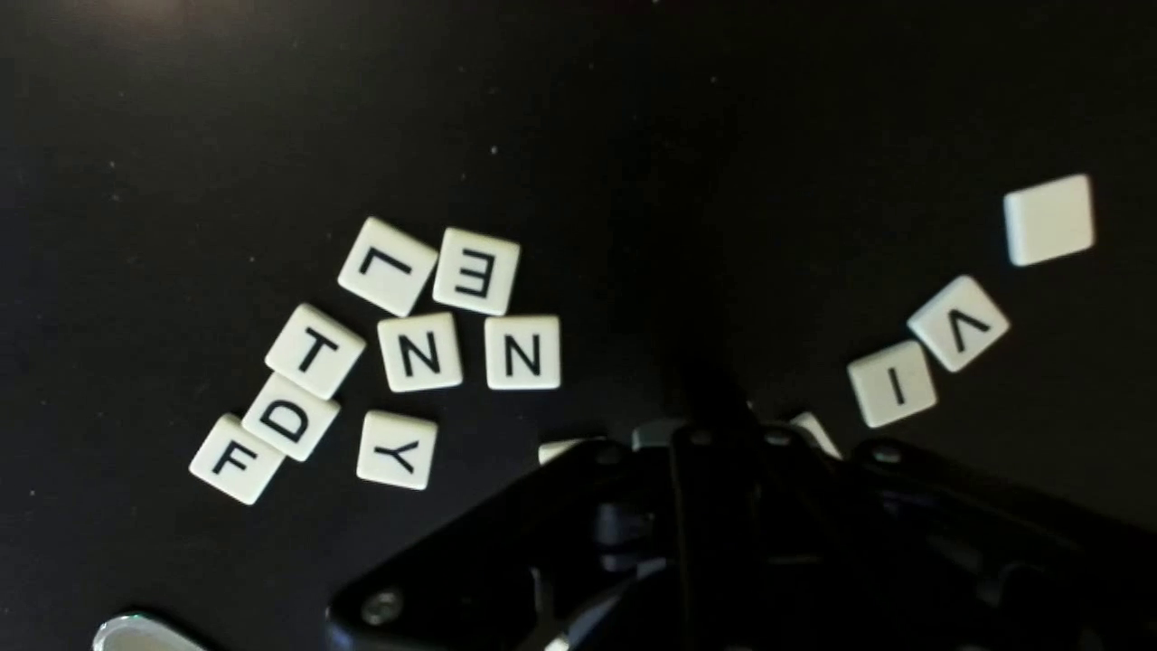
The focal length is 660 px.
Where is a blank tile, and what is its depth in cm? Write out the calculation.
Position in the image: (1048, 221)
Edge pixels: (1006, 231), (1093, 209)
Span in pixels = sqrt((1093 - 1006)^2 + (231 - 209)^2) = 90 px
Real span ≈ 2.1 cm
Distance from the camera = focal length * real span / span in pixels = 660 * 2.1 / 90 = 15.4 cm
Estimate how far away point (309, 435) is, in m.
0.17
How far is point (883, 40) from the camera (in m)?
0.15
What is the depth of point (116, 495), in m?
0.18
